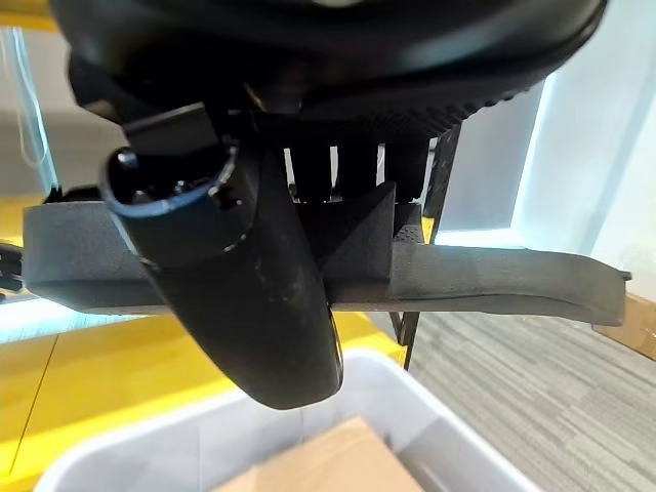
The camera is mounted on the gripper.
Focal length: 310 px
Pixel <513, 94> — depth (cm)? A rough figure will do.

About 6 cm

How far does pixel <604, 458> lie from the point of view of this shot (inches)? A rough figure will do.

About 30 in

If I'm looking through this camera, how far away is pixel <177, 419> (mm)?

About 348 mm

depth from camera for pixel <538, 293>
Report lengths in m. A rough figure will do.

About 0.09 m

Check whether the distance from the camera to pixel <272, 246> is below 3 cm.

Nope

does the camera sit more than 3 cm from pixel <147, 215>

Yep

